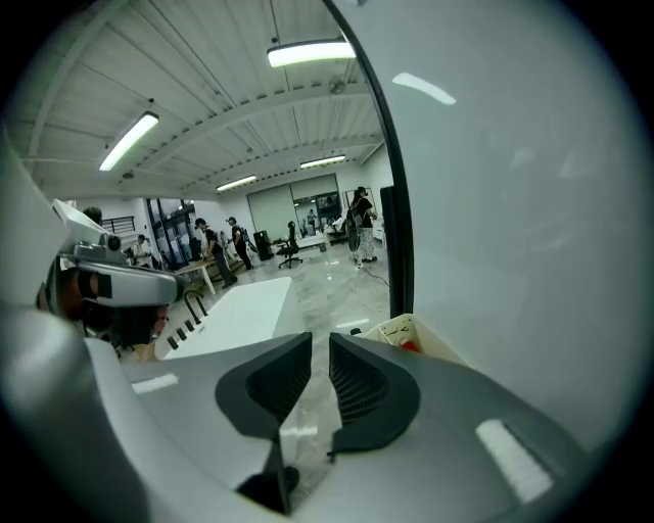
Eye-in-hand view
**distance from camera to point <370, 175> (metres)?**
It's about 4.12 m away.

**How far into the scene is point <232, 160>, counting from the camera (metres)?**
Roughly 2.72 m from the viewpoint.

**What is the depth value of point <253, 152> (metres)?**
The camera is 2.69 m from point <253, 152>.

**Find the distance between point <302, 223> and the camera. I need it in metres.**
About 4.44 m.

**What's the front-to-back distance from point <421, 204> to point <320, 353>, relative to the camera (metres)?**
Roughly 1.13 m farther from the camera.

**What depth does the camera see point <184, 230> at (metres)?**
Point <184, 230> sits about 3.97 m away.

